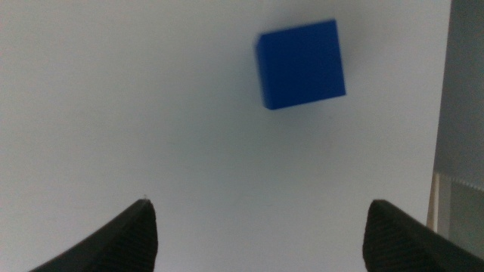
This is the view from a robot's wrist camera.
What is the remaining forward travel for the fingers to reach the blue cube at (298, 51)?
0.104 m
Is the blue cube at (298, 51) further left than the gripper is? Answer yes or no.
no
